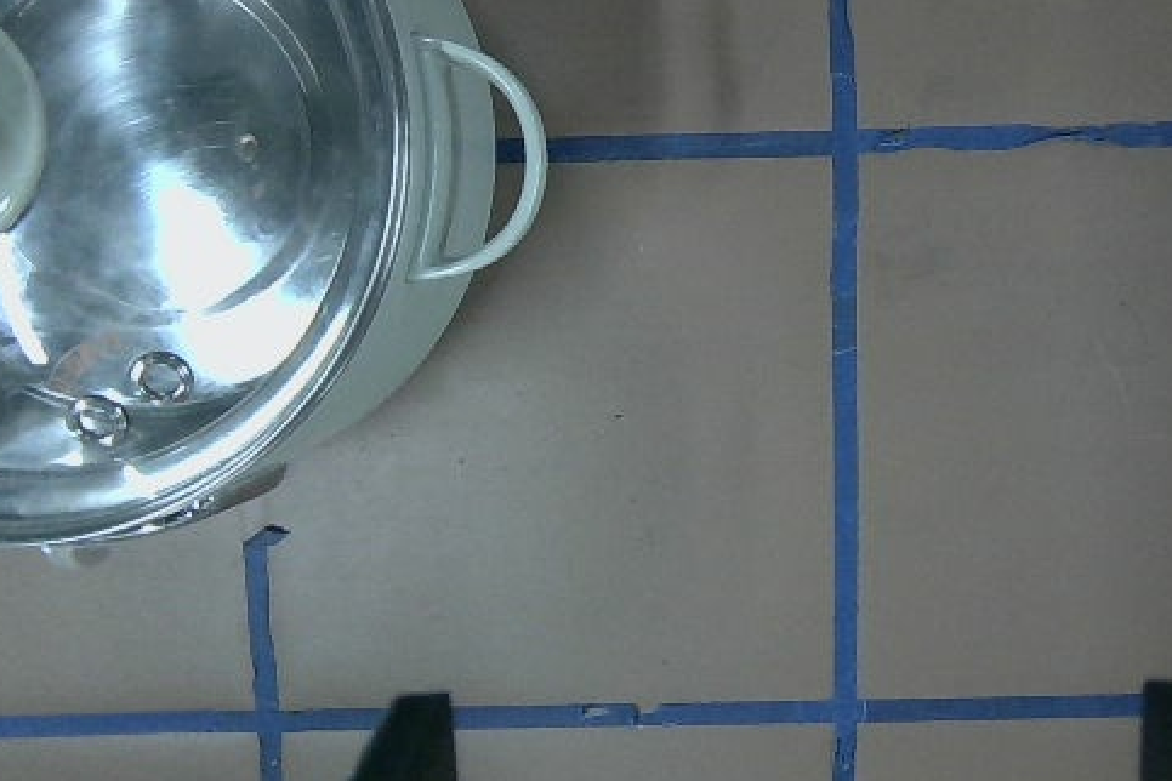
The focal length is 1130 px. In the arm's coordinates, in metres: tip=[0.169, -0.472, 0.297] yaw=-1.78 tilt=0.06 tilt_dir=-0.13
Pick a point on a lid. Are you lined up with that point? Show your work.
Lid: at (163, 117)
Going straight down, the gripper lands at: (742, 407)
Error right in the picture ≈ -0.210 m
Error up in the picture ≈ 0.118 m
Picture right, in the arm's axes = (cos(yaw), sin(yaw)) = (cos(-1.78), sin(-1.78)) = (-0.208, -0.978)
Picture up, in the arm's axes = (-sin(yaw), cos(yaw)) = (0.978, -0.208)
Move = error right × picture right + error up × picture up = -0.210 × (-0.208, -0.978) + 0.118 × (0.978, -0.208) = (0.159, 0.181) m
Target = tip + move = (0.169, -0.472) + (0.159, 0.181) = (0.328, -0.291) m
Distance to move = √(0.159² + 0.181²) = 0.241 m
Lined up (within 0.02 m)? 0.241 ≥ 0.02, so no
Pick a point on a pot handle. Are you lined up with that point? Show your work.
Pot handle: at (462, 56)
Going straight down, the gripper lands at: (742, 407)
Error right in the picture ≈ -0.082 m
Error up in the picture ≈ 0.123 m
Picture right, in the arm's axes = (cos(yaw), sin(yaw)) = (cos(-1.78), sin(-1.78)) = (-0.208, -0.978)
Picture up, in the arm's axes = (-sin(yaw), cos(yaw)) = (0.978, -0.208)
Move = error right × picture right + error up × picture up = -0.082 × (-0.208, -0.978) + 0.123 × (0.978, -0.208) = (0.137, 0.055) m
Target = tip + move = (0.169, -0.472) + (0.137, 0.055) = (0.306, -0.417) m
Distance to move = √(0.137² + 0.055²) = 0.148 m
Lined up (within 0.02 m)? 0.148 ≥ 0.02, so no
